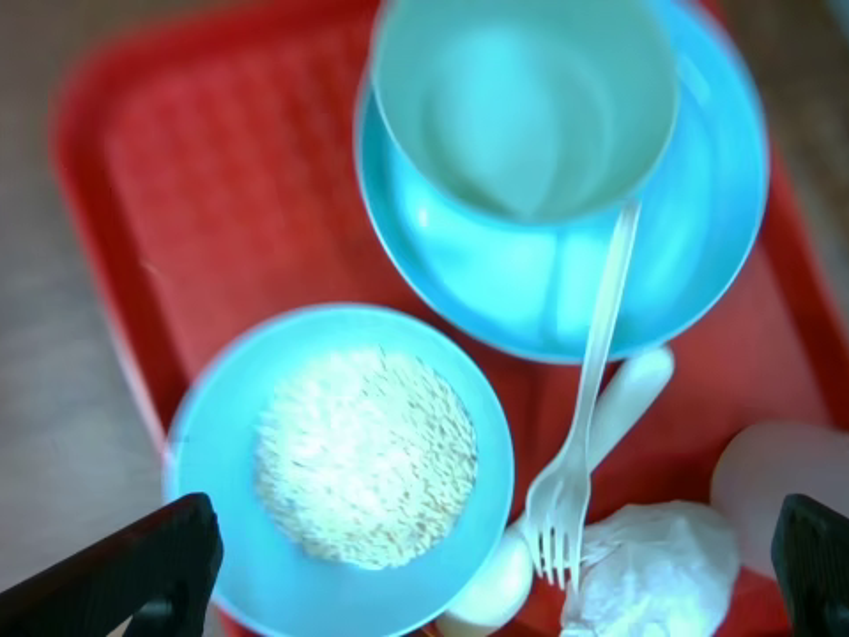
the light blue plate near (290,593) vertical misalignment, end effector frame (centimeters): 12 down
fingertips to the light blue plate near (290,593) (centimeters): 16
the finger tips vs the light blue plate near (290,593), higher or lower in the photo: higher
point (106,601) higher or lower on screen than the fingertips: lower
